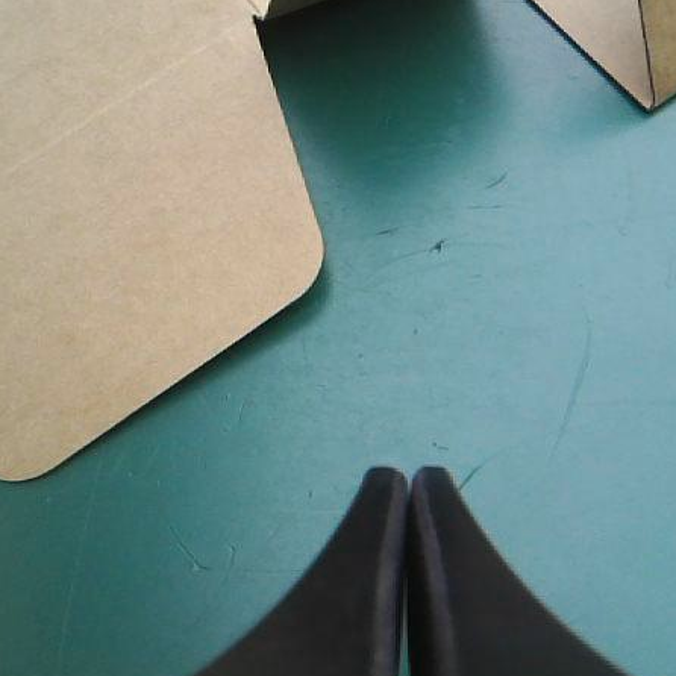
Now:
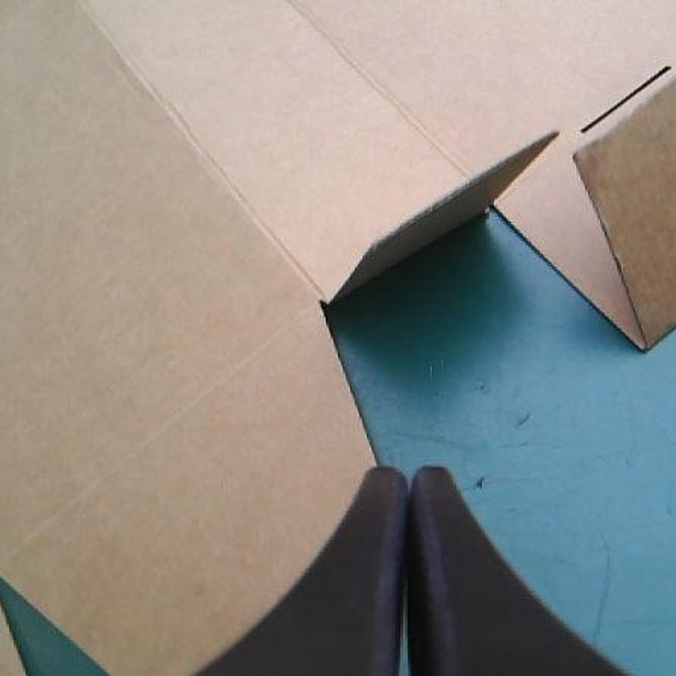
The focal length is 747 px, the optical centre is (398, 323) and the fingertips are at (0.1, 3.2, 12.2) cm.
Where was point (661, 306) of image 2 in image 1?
out of view
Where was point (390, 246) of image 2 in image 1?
out of view
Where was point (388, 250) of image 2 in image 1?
out of view
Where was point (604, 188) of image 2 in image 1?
out of view
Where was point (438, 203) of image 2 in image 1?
out of view
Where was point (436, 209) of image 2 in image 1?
out of view
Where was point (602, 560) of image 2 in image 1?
[582, 333]
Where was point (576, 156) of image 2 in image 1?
out of view
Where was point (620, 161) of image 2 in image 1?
out of view
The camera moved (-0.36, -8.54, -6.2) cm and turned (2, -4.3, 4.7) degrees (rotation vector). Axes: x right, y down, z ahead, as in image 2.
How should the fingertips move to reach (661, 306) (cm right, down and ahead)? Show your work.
In image 1: out of view, so can't triangulate
Estimated depth ~ 32.2 cm
Right of the camera = (x - centre x) * depth / focal length = (661 - 398) * 32.2 / 747 = 11.3 cm
Down from the camera = (y - centre y) * depth / focal length = (306 - 323) * 32.2 / 747 = -0.7 cm
Offset = (right, down, depth) - fingertips = (11.3, -0.7, 32.2) - (0.1, 3.2, 12.2) = (11.2, -3.9, 20.0) cm
Between the fingers? no
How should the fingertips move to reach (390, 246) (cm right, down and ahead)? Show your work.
In image 1: out of view, so can't triangulate
Estimated depth ~ 30.1 cm
Right of the camera = (x - centre x) * depth / focal length = (390 - 398) * 30.1 / 747 = -0.3 cm
Down from the camera = (y - centre y) * depth / focal length = (246 - 323) * 30.1 / 747 = -3.1 cm
Offset = (right, down, depth) - fingertips = (-0.3, -3.1, 30.1) - (0.1, 3.2, 12.2) = (-0.4, -6.3, 17.9) cm
Between the fingers? no
